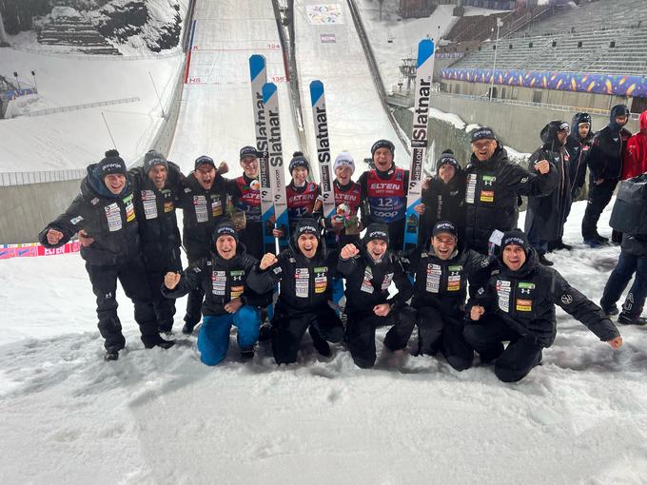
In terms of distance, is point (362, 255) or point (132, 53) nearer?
point (362, 255)

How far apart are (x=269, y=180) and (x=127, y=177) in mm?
1298

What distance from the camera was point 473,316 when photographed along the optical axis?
9.58ft

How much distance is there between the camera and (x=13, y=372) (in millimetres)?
3123

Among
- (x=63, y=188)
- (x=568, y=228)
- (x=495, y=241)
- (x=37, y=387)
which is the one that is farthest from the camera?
(x=63, y=188)

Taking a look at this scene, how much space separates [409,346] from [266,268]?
1338 millimetres

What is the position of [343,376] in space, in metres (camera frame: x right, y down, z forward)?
(0.14, 0.96, 2.91)

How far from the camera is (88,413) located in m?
2.55

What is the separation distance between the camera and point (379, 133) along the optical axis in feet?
57.5

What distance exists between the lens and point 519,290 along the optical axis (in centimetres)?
281

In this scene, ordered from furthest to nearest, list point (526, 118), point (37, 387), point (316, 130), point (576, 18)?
point (576, 18) > point (526, 118) > point (316, 130) > point (37, 387)

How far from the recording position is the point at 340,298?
4242mm

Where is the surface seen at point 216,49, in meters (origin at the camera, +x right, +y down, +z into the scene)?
(-6.22, -11.20, 23.47)

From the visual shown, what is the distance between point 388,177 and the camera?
4012mm

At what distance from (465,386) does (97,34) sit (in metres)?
30.8

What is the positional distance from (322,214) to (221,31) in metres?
25.3

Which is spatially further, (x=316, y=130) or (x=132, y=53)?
(x=132, y=53)

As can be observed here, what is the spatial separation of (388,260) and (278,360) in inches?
46.6

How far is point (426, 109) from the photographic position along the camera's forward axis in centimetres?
399

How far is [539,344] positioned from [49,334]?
4.47 metres

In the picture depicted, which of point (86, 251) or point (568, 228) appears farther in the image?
point (568, 228)

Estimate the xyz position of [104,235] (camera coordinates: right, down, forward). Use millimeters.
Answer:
(-1768, -58, 3254)

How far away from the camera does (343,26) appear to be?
2691 centimetres
